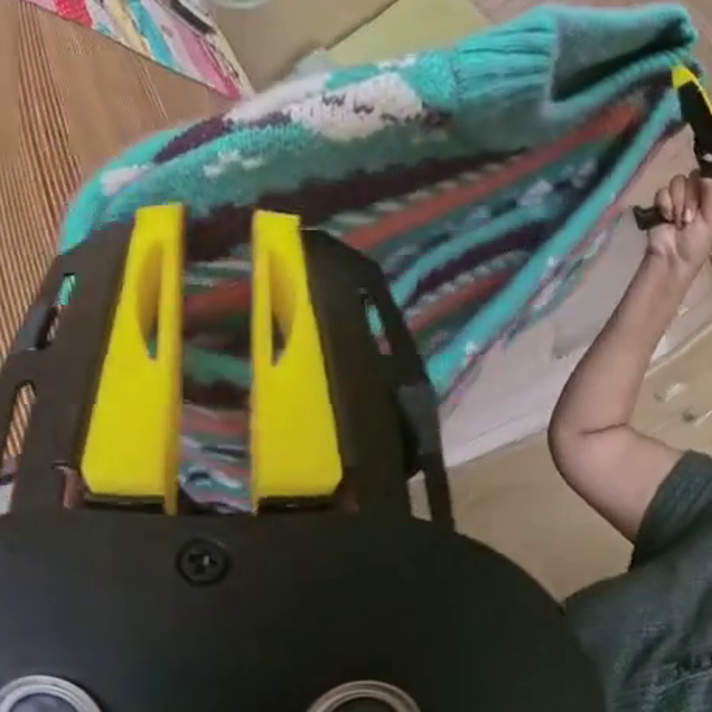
The range from the camera to the spot at (8, 156) is 48.4 centimetres.
In camera coordinates, the spot at (17, 226) has a depth of 47.6 centimetres.
The z-distance from the camera to the spot at (95, 47) is 78.9 centimetres.
Along the camera's viewing axis, the spot at (24, 263) is 47.5 centimetres out.
The spot at (154, 47) is at a depth of 109.5 centimetres.
The spot at (13, 84) is at a depth of 51.6 centimetres.
